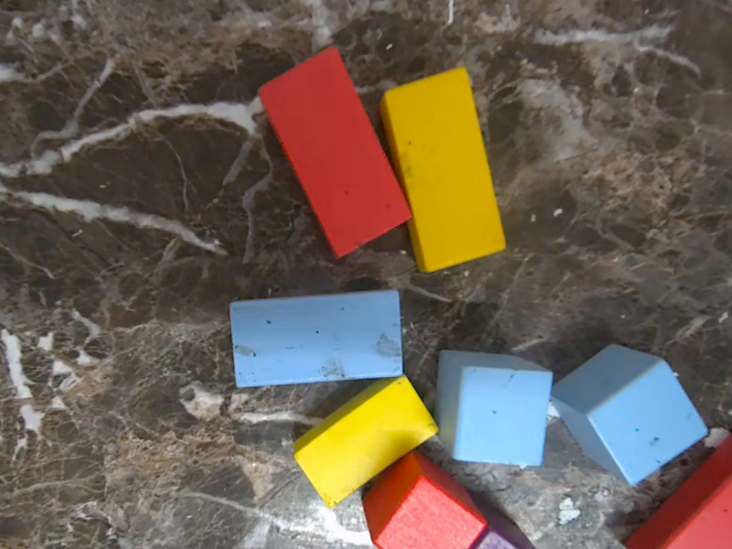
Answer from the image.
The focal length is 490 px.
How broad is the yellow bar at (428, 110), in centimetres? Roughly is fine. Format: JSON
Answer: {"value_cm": 3}
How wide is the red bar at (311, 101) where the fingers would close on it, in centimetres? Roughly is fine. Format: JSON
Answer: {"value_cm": 3}
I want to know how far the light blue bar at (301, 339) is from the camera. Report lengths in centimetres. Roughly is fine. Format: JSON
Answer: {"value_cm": 17}
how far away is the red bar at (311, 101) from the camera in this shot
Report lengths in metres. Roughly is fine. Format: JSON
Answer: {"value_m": 0.17}
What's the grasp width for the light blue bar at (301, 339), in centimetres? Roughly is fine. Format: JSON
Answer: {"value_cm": 3}
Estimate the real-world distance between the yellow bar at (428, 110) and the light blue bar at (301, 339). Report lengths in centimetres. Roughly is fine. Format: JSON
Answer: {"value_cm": 8}
